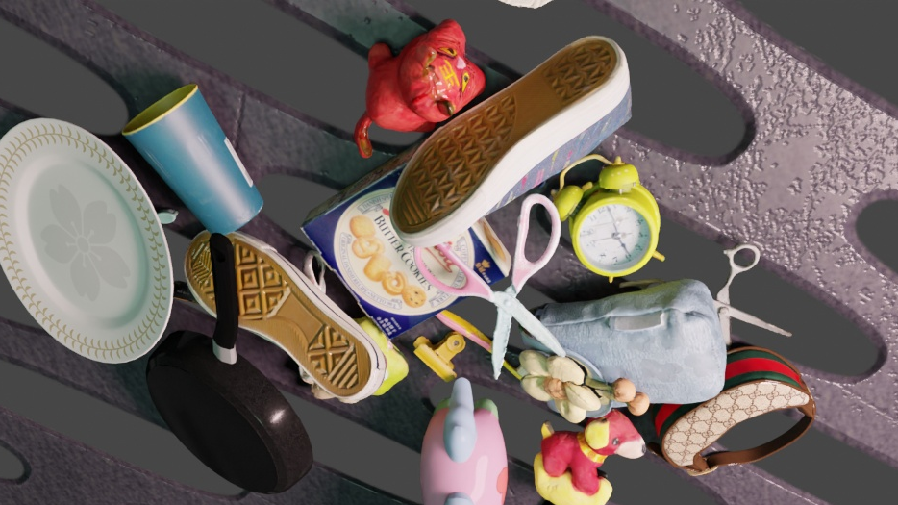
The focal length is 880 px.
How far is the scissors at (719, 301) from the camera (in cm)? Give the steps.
Edge pixels: (622, 287), (754, 244)
True size across the view ≈ 13.4 cm
Size in the image = √((754 - 622)² + (287 - 244)²) = 139 px
Depth = focal length · true size / size in the image = 880 · 13.4 / 139 = 84.8 cm
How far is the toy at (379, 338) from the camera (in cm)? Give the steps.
Edge pixels: (316, 398), (386, 335)
True size across the view ≈ 9.8 cm
Size in the image = √((386 - 316)² + (398 - 335)²) = 94 px
Depth = focal length · true size / size in the image = 880 · 9.8 / 94 = 91.7 cm
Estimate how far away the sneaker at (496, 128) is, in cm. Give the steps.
Edge pixels: (391, 220), (628, 64)
True size across the view ≈ 24.2 cm
Size in the image = √((628 - 391)² + (220 - 64)²) = 284 px
Depth = focal length · true size / size in the image = 880 · 24.2 / 284 = 75.0 cm
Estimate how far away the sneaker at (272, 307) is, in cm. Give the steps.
Edge pixels: (190, 245), (384, 379)
True size across the view ≈ 23.1 cm
Size in the image = √((384 - 190)² + (379 - 245)²) = 236 px
Depth = focal length · true size / size in the image = 880 · 23.1 / 236 = 86.1 cm
